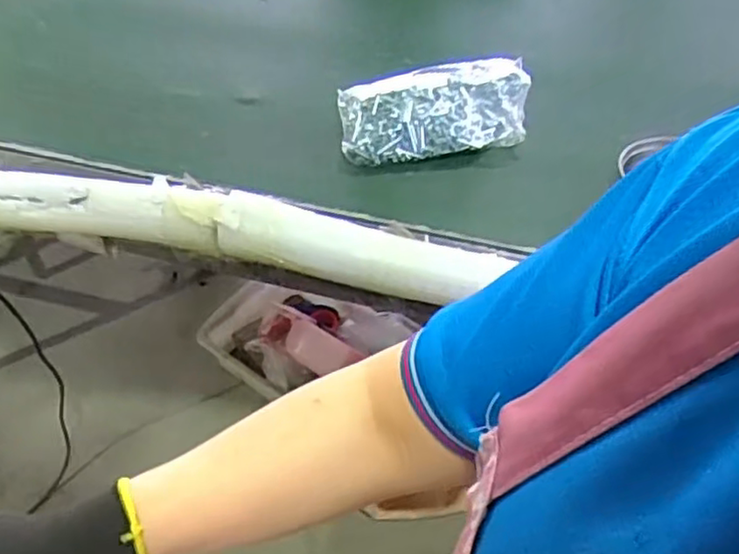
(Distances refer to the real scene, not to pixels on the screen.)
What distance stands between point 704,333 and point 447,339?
0.490ft

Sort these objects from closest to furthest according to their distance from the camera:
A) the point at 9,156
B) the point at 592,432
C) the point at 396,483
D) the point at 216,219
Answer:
the point at 592,432
the point at 396,483
the point at 216,219
the point at 9,156

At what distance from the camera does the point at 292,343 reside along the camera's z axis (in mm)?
1670

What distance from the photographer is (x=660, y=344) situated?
229mm

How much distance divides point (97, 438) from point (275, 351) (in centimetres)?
64.2

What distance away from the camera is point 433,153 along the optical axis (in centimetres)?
95.6

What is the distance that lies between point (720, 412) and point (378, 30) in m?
1.194

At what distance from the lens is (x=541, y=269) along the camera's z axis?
30.7 centimetres

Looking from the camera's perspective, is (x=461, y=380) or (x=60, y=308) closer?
(x=461, y=380)

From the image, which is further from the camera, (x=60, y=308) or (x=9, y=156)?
(x=60, y=308)

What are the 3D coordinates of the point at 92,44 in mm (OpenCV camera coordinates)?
(-488, -410, 1183)

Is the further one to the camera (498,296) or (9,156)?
(9,156)

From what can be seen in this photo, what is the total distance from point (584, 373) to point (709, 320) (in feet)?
0.153

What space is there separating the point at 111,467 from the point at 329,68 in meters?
1.020

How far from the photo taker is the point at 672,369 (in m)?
0.223

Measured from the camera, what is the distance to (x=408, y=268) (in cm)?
80.4

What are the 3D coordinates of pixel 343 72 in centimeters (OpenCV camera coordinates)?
(-4.6, -35.6, 117.8)

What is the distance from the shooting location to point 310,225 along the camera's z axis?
33.49 inches

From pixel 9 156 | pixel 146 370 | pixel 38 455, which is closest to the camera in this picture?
pixel 9 156

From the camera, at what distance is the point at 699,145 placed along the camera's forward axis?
0.864ft

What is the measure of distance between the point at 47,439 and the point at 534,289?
1.705 m

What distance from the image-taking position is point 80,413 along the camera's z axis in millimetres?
1867

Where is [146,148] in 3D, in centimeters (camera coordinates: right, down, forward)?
(-33.4, -19.2, 100.5)
